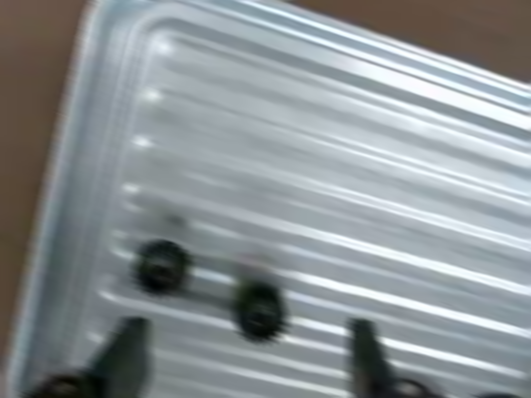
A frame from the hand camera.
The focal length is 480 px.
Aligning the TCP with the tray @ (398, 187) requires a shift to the right.
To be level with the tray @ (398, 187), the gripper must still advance 0.053 metres.
